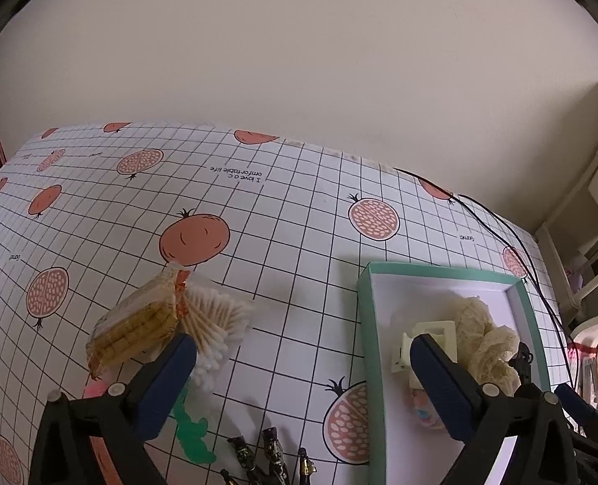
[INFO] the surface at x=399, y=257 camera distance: 254 millimeters
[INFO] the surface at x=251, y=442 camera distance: 132 millimeters
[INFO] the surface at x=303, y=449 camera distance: 121 millimeters
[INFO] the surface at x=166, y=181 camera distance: 275 millimeters
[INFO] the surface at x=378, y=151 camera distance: 414 millimeters
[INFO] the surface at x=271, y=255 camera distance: 232 millimeters
